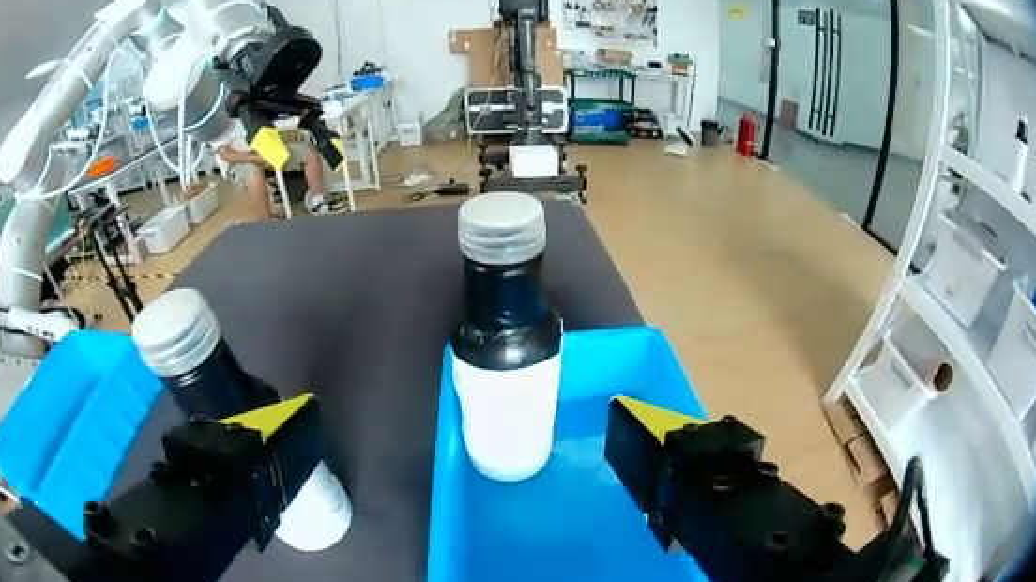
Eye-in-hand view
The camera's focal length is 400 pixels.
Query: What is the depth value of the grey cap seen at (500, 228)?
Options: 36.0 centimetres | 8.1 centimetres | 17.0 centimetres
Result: 17.0 centimetres
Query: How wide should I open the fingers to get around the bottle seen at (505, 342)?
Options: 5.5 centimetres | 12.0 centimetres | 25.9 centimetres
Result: 5.5 centimetres
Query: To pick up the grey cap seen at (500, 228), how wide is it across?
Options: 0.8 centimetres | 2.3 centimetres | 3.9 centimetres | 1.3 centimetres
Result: 3.9 centimetres
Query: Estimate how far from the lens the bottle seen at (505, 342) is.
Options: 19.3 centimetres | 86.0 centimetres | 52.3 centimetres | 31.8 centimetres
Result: 19.3 centimetres
